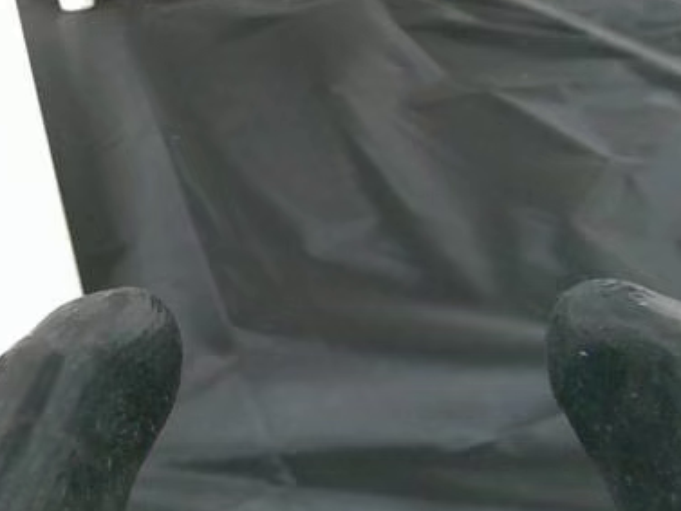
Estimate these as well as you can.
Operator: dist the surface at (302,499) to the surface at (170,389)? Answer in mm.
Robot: approx. 89 mm
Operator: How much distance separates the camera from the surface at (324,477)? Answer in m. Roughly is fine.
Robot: approx. 0.18 m
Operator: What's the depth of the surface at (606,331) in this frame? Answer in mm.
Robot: approx. 87 mm
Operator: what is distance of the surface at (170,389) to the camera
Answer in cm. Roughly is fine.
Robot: approx. 10 cm
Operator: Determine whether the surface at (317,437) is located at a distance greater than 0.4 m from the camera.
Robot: no
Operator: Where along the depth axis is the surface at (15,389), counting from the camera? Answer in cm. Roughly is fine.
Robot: approx. 7 cm
